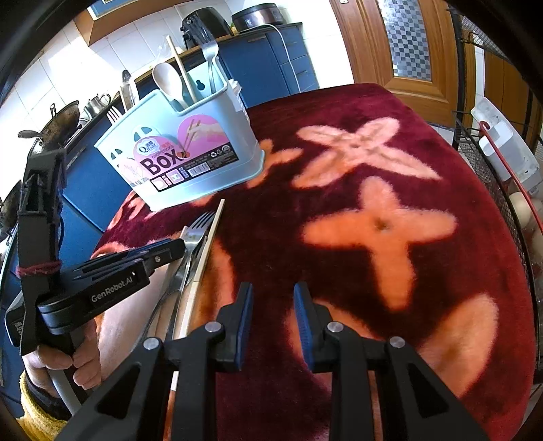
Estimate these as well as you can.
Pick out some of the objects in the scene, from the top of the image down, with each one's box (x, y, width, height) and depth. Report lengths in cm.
blue cabinet: [220, 34, 70, 74]; 77.9 cm
metal spoon: [152, 62, 37, 47]; 16.4 cm
metal fork: [107, 106, 15, 20]; 19.8 cm
wooden chopstick: [171, 199, 54, 191]; 13.3 cm

